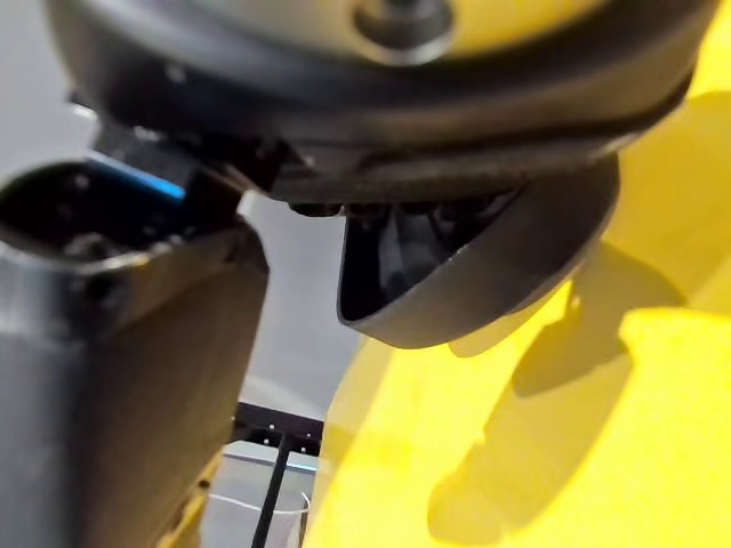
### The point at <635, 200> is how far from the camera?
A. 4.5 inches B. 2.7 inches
A

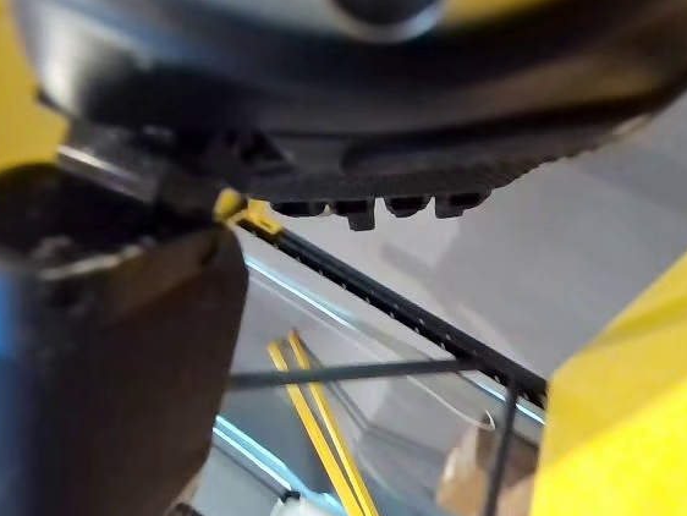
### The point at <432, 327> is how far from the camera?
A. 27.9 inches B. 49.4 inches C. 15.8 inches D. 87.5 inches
A

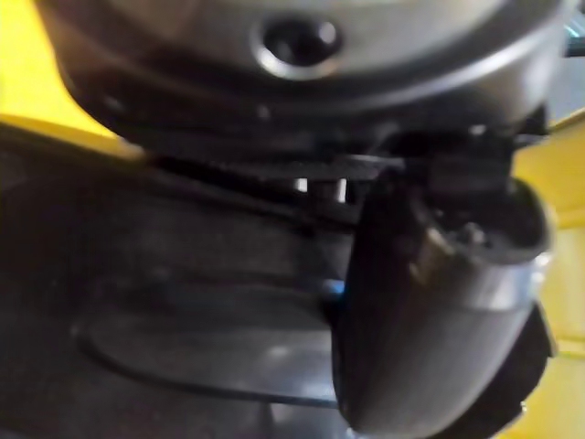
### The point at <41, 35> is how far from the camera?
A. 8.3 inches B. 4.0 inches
A

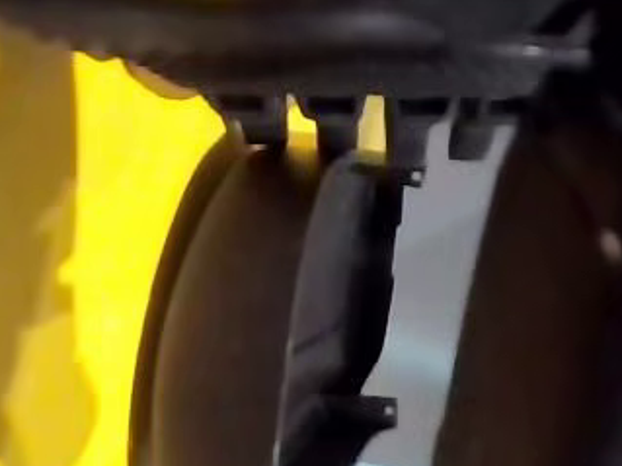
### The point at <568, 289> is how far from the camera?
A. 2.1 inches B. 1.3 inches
A

